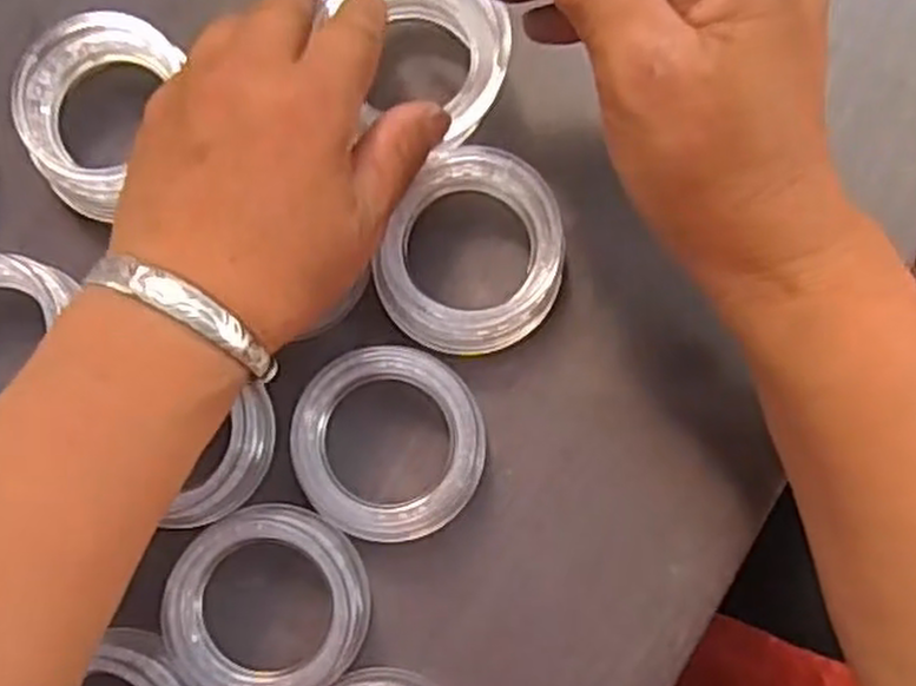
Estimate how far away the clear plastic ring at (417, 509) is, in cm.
31.2
